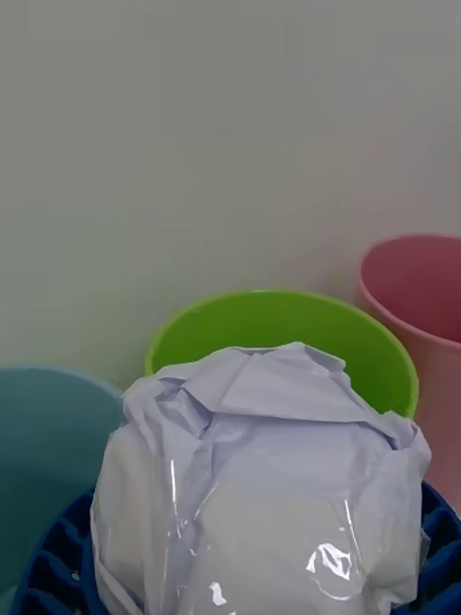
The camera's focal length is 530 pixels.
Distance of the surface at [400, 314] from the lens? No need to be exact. 51 centimetres
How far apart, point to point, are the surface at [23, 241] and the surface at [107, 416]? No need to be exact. 14 centimetres
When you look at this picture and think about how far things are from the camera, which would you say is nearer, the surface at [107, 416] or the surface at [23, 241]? the surface at [107, 416]
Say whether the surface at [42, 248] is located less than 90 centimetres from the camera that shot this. yes
